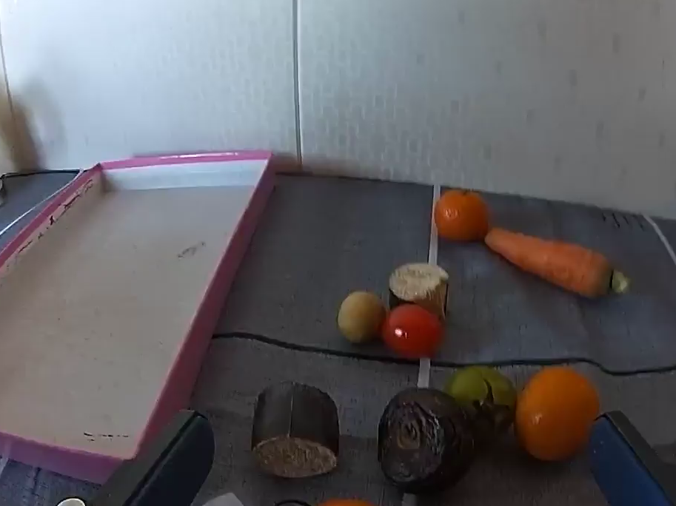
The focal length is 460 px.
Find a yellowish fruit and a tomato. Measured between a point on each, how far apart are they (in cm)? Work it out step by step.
Yellowish fruit: at (362, 315), depth: about 22.8 cm
Tomato: at (412, 330), depth: about 22.1 cm
Gap in the image plane: about 2.6 cm
Depth gap = 22.8 - 22.1 = 0.7 cm
Total distance = sqrt(gap in the image plane^2 + depth gap^2) = sqrt(2.6^2 + 0.7^2) = 2.7 cm
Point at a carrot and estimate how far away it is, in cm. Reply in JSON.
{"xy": [554, 262], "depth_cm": 27.4}
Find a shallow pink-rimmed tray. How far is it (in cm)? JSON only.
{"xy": [101, 292], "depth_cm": 25.6}
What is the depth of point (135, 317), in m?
0.24
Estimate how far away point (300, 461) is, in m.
0.17
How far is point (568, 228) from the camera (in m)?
0.34
